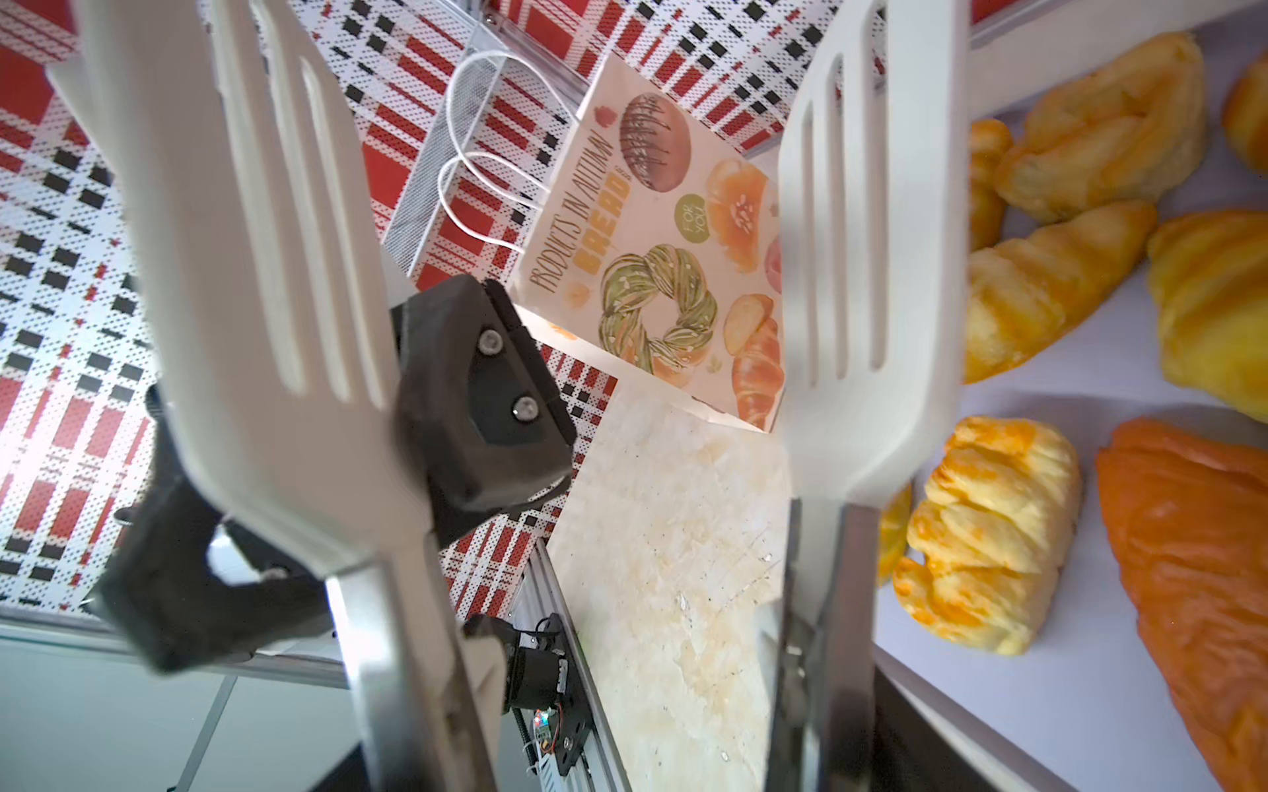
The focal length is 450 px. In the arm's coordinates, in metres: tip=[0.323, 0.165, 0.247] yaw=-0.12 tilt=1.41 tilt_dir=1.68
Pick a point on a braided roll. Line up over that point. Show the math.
Braided roll: pixel (988, 535)
Going straight down, the gripper lands at: (1078, 760)
Gap right in the image ≈ 0.025 m (as if seen from straight overhead; perspective puts the point's pixel left of the landing spot)
Gap up in the image ≈ 0.073 m
Image right, in the arm's axes = (cos(yaw), sin(yaw)) = (cos(-0.12), sin(-0.12)) = (0.993, -0.120)
Image up, in the arm's axes = (-sin(yaw), cos(yaw)) = (0.120, 0.993)
Move = gap right × image right + gap up × image up = 0.025 × (0.993, -0.120) + 0.073 × (0.120, 0.993) = (0.034, 0.069) m
New position = tip + move = (0.323, 0.165) + (0.034, 0.069) = (0.357, 0.234) m
Distance to move = √(0.034² + 0.069²) = 0.077 m
Lined up before the move (within 0.02 m)? 0.077 ≥ 0.02, so no
